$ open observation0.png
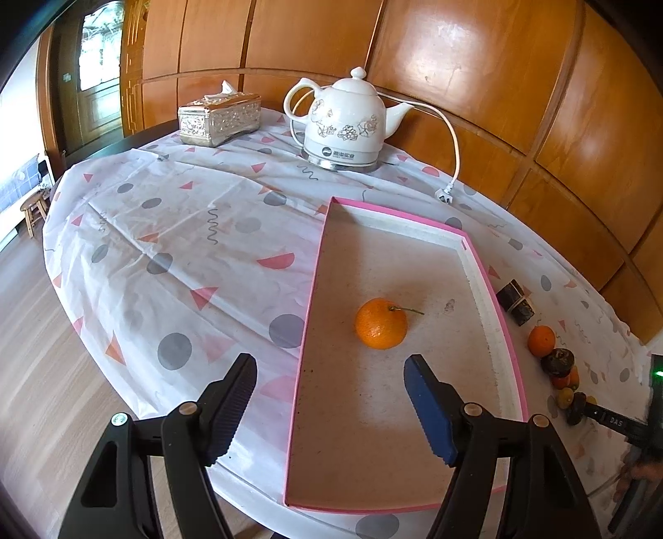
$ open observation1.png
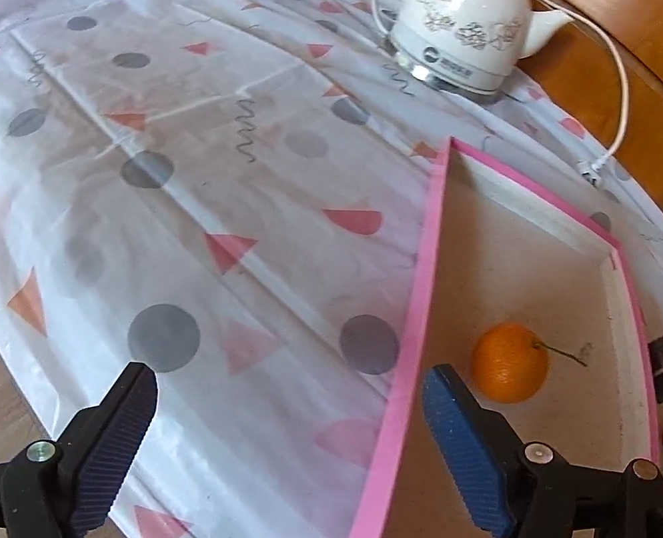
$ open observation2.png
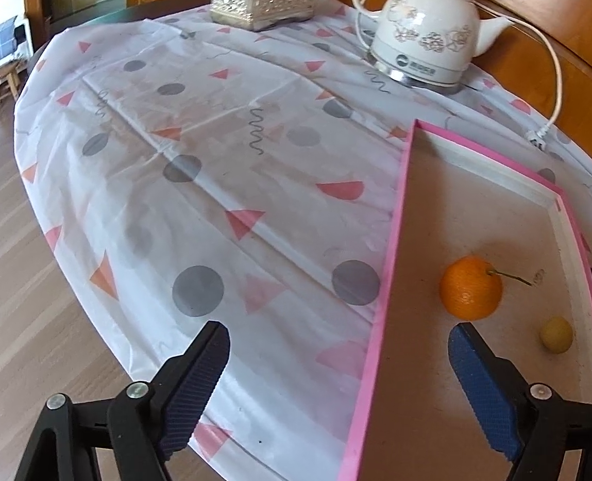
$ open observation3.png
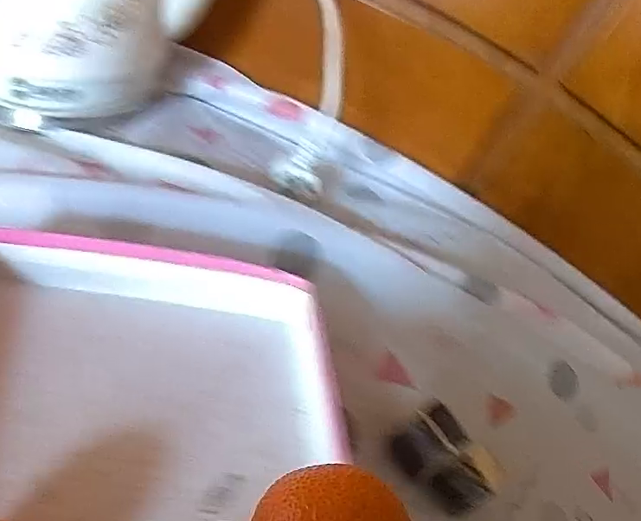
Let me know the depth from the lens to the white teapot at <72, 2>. 315mm
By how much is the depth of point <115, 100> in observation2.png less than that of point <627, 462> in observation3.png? 71mm
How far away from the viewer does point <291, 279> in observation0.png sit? 240mm
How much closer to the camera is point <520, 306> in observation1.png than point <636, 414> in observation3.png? 136mm
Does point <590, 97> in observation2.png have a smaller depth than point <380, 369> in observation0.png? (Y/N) N
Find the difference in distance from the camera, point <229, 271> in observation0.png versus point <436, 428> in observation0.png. 161mm
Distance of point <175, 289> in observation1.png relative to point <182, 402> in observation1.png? 53mm
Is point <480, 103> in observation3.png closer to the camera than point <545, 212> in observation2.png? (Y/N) N
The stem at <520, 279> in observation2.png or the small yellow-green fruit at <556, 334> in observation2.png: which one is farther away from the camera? the stem
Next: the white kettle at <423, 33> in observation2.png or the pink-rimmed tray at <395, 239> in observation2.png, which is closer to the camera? the pink-rimmed tray
